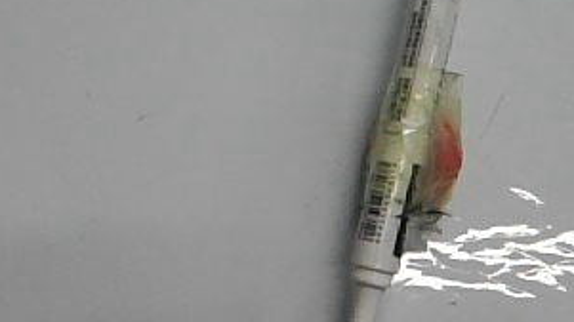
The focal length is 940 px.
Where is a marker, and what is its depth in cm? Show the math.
Pixel: (401, 145)
Endpoints: (376, 124), (430, 138)
Span in the image = sqrt((430 - 376)**2 + (138 - 124)**2) = 56 px
Real span ~ 1.6 cm
Depth = focal length * real span / span in the image = 940 * 1.6 / 56 = 26.9 cm
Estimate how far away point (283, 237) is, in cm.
29.3
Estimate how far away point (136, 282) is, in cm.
28.8
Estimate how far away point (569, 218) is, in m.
0.299
